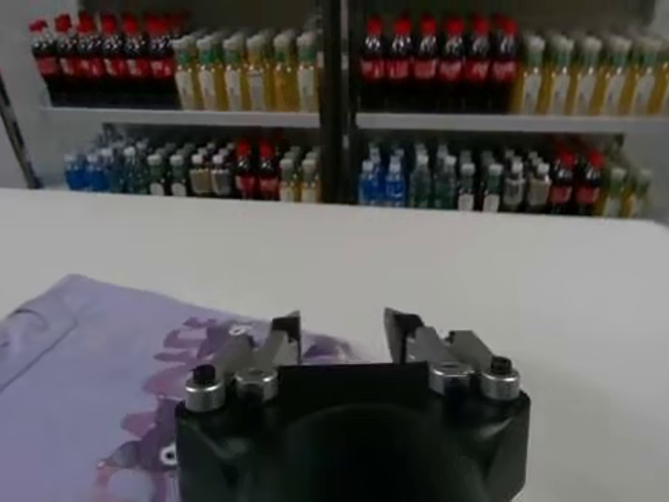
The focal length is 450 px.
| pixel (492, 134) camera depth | 1.48 m |
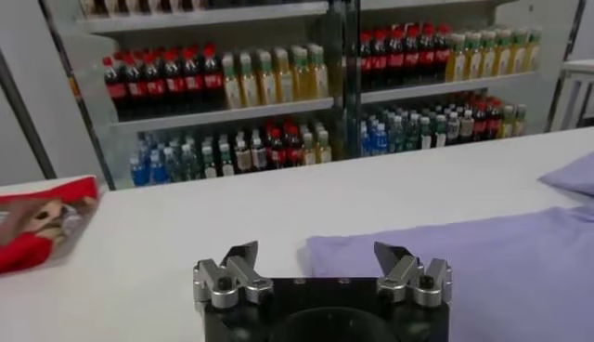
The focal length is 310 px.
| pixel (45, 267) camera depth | 0.33 m |
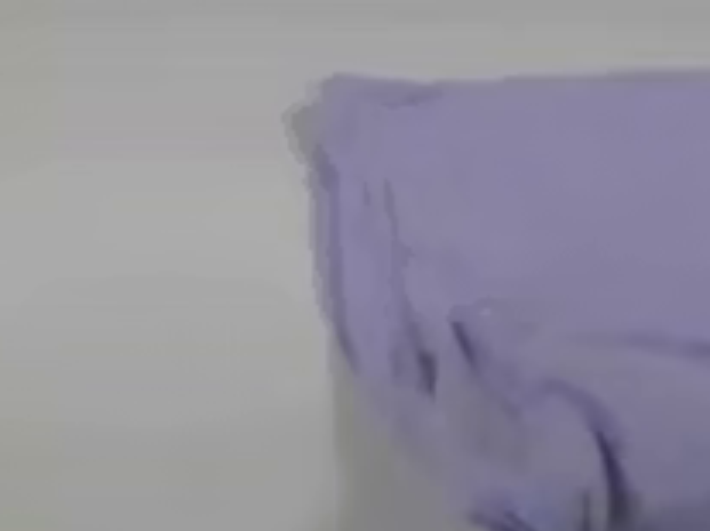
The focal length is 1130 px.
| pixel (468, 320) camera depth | 0.33 m |
